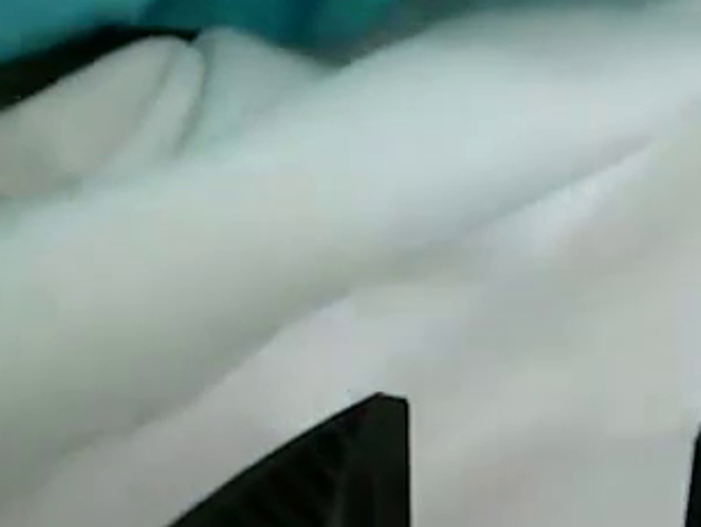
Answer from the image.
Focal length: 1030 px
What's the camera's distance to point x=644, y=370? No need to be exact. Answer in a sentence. The depth of point x=644, y=370 is 20 cm.
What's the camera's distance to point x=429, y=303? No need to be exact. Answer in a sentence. The depth of point x=429, y=303 is 20 cm.
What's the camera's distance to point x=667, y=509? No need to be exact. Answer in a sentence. The depth of point x=667, y=509 is 21 cm.
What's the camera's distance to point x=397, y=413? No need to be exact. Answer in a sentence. The depth of point x=397, y=413 is 13 cm.
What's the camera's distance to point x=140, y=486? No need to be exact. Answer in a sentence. The depth of point x=140, y=486 is 22 cm.
